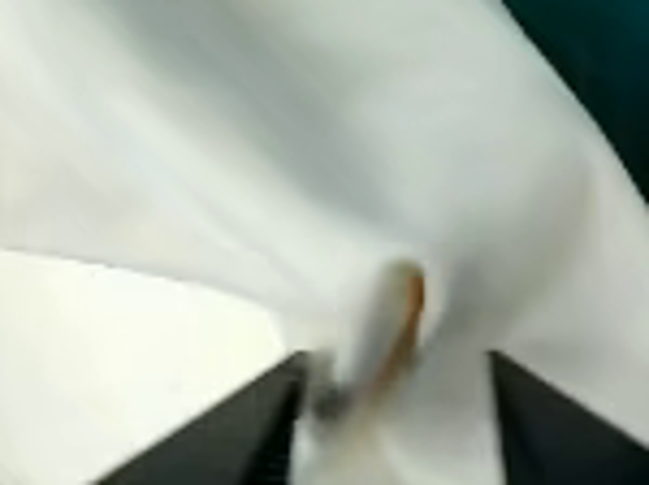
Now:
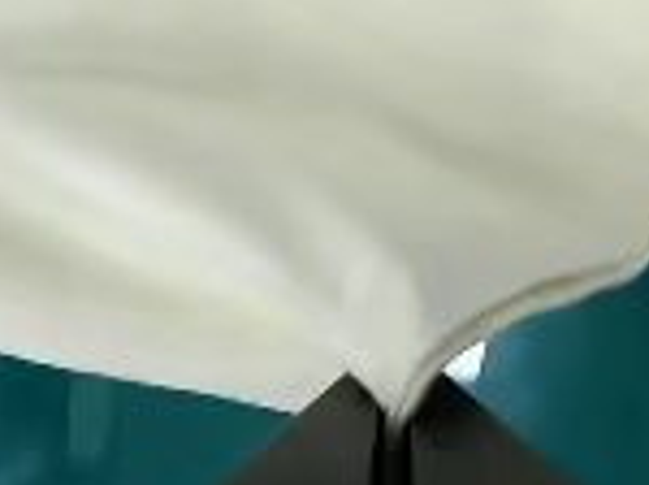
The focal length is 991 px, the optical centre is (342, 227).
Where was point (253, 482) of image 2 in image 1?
on the gripper
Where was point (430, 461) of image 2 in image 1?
on the gripper
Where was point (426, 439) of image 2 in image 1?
on the gripper
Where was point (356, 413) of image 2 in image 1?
on the gripper
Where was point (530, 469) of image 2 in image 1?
on the gripper
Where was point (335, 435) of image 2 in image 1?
on the gripper
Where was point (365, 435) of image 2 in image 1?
on the gripper
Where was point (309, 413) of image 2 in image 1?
on the gripper
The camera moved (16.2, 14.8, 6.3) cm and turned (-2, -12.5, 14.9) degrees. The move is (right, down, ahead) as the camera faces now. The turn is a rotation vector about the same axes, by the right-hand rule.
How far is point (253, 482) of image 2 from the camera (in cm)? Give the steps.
In image 1: it moves with the camera, so can't triangulate
Estimated depth ≈ 11.6 cm
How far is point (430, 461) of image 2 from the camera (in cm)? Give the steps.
In image 1: it moves with the camera, so can't triangulate
Estimated depth ≈ 12.4 cm
